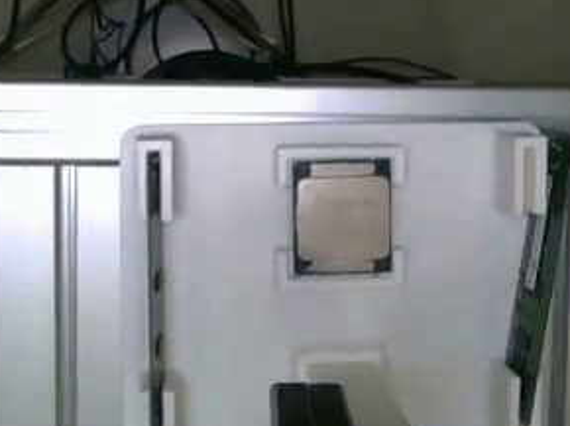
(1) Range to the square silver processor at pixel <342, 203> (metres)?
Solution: Roughly 0.346 m
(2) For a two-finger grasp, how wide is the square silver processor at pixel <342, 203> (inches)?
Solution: Roughly 1.7 in
